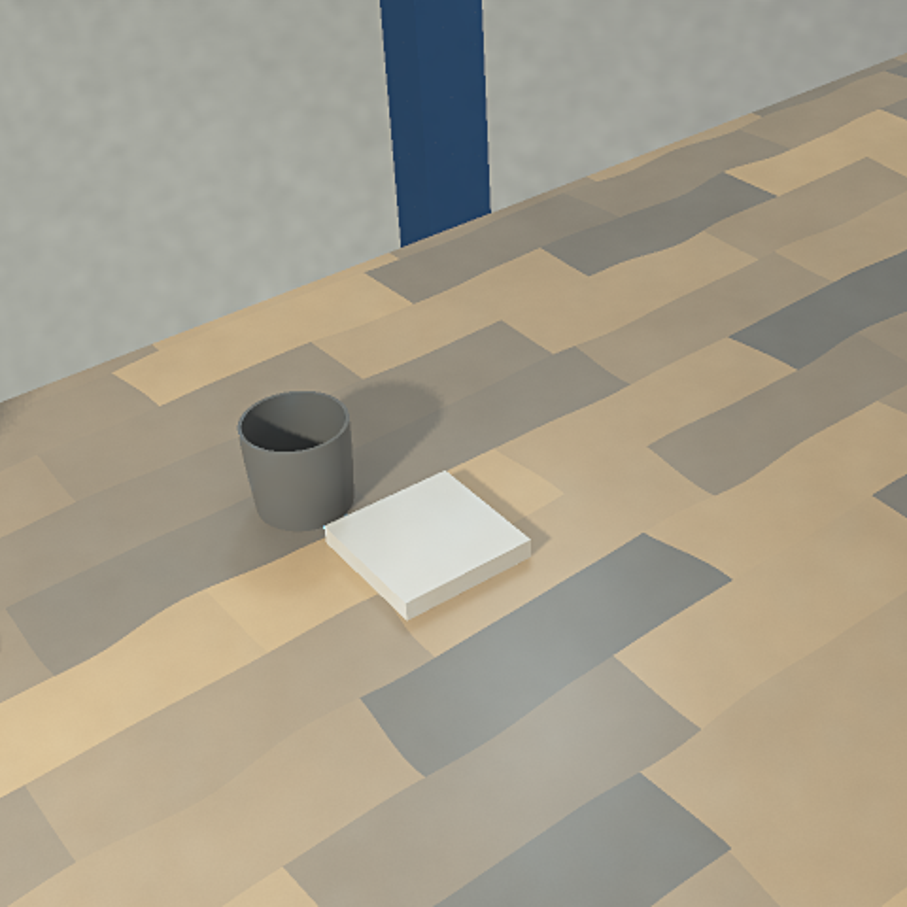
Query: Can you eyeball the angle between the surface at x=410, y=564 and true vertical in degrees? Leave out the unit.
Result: 90
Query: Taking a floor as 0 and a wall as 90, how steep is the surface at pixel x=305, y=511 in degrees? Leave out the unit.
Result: 86
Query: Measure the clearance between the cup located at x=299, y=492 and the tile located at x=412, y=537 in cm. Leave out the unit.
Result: 0.9
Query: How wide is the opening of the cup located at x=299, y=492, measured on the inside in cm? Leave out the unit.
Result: 4.3
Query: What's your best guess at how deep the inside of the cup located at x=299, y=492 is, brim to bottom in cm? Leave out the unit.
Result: 3.8
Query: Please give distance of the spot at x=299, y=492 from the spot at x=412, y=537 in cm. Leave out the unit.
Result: 5.0
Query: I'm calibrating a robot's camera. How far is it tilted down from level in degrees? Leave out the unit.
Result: 36
